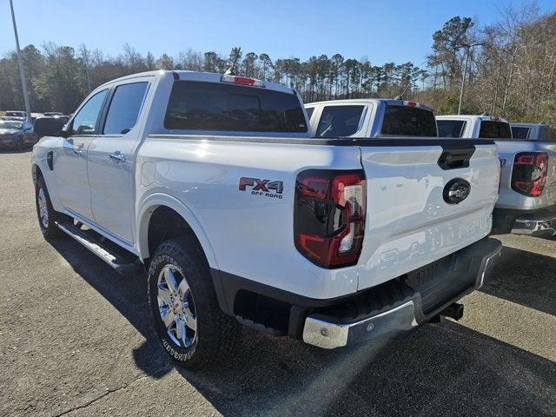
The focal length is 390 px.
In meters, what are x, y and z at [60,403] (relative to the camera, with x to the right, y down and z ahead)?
(-1.33, 1.19, 2.39)

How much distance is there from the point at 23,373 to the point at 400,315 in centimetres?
252

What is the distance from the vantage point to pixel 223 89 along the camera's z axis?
11.9 feet

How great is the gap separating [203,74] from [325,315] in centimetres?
255

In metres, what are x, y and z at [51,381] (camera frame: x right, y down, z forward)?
(-1.49, 1.14, 2.58)

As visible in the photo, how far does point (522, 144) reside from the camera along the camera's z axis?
4258 mm

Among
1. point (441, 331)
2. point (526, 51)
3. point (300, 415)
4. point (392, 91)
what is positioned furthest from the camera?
point (392, 91)

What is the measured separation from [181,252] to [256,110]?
186 cm

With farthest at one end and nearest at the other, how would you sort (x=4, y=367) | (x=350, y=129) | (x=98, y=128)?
1. (x=350, y=129)
2. (x=98, y=128)
3. (x=4, y=367)

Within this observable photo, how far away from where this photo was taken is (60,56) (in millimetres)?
61312

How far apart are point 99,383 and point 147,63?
2841 inches

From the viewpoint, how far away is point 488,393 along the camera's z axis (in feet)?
8.25

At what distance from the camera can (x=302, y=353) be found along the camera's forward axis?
295cm

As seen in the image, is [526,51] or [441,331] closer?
[441,331]

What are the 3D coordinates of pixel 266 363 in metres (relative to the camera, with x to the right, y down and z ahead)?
(-0.08, 1.12, 2.81)

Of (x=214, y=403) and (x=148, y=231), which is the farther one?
(x=148, y=231)

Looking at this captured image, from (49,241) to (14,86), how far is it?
82962mm

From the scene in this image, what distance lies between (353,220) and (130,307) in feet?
8.68

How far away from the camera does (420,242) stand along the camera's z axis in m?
2.20

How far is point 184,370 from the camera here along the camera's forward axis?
2.71 meters

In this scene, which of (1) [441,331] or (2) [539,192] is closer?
(1) [441,331]

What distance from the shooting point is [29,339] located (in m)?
3.08

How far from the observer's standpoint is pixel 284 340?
311 centimetres
